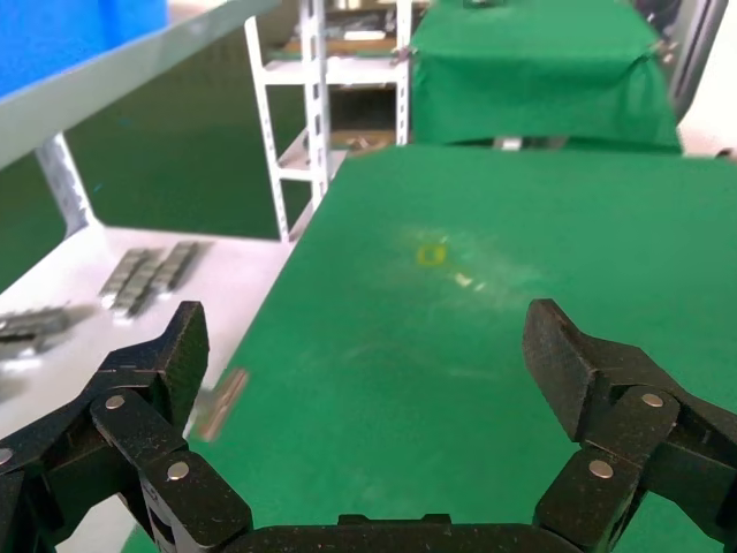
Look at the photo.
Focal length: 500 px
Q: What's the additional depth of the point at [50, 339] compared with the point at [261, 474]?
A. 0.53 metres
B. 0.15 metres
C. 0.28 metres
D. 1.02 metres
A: C.
